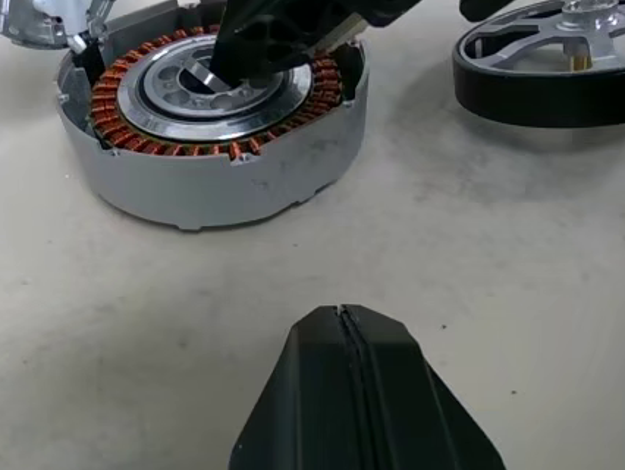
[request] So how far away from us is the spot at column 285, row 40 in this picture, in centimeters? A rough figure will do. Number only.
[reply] 15
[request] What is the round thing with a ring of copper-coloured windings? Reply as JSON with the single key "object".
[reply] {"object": "motor stator"}
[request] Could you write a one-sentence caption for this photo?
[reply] Black grippers at work around an opened motor with its coils exposed on a pale surface.
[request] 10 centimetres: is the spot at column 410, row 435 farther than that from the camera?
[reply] no
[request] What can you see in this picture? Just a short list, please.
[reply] Motor stator in a grey housing, black-rimmed spoked wheel, black grippers, pale work surface
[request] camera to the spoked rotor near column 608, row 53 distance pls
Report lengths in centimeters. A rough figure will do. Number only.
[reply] 17
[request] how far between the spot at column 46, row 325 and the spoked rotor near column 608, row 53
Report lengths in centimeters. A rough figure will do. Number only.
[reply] 17
